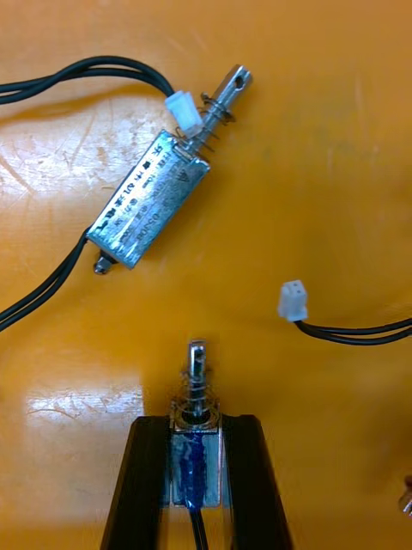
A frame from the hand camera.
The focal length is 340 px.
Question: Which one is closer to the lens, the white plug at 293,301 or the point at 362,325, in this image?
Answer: white plug at 293,301

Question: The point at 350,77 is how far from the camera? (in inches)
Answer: 3.2

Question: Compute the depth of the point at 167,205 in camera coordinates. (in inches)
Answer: 3.0

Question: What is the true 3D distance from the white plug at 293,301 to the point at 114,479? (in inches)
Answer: 3.6

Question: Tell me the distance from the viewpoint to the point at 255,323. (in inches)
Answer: 3.9

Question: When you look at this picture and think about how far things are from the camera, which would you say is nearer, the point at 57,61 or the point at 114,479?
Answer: point at 57,61

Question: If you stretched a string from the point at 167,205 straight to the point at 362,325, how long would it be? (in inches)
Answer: 2.7

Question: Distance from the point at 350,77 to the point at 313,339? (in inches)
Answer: 2.8

